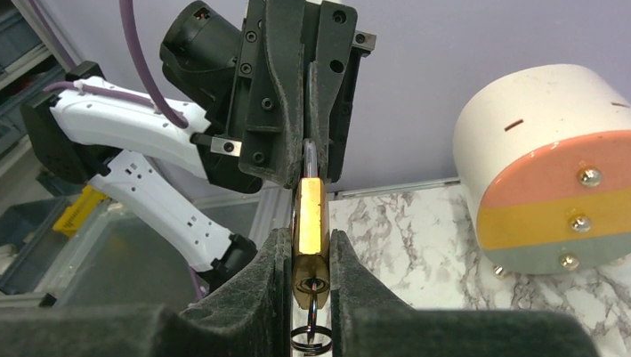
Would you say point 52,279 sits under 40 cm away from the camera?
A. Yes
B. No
B
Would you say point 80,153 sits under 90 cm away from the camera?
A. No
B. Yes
B
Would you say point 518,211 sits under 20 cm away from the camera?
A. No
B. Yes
A
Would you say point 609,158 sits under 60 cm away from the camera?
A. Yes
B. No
A
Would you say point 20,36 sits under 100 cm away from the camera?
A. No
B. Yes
A
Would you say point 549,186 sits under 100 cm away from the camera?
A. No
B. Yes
B
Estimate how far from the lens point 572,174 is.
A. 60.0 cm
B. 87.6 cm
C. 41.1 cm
C
